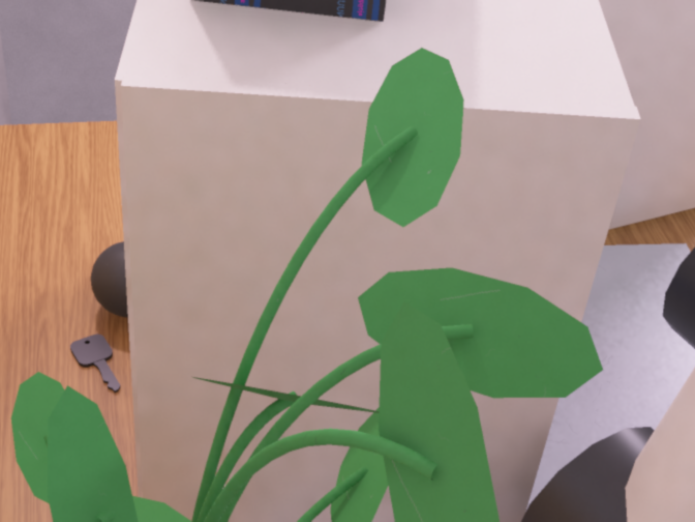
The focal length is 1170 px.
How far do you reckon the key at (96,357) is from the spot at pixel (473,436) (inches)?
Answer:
24.2 inches
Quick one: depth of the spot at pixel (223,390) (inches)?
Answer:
24.7 inches
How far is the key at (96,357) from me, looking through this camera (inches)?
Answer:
32.9 inches
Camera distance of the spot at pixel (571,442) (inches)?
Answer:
32.2 inches
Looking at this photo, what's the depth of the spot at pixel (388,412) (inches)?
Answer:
11.0 inches
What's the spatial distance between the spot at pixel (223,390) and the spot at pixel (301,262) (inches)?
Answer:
11.0 inches
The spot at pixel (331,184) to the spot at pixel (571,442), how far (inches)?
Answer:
14.3 inches
